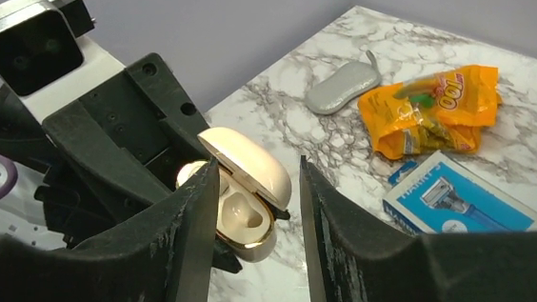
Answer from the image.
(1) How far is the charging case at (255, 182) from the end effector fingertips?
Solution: about 0.4 cm
